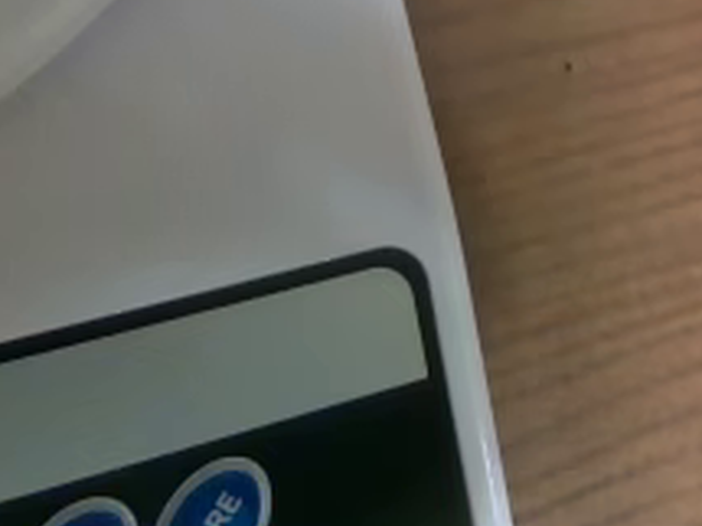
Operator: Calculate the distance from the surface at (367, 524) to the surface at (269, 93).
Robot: 5 centimetres.
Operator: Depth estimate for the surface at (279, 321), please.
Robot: 11 centimetres.
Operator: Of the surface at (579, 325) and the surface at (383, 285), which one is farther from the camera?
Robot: The surface at (579, 325).
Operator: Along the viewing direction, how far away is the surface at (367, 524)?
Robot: 12 centimetres.
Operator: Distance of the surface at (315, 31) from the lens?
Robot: 11 centimetres.
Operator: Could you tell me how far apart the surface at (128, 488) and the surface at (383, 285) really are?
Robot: 3 centimetres.
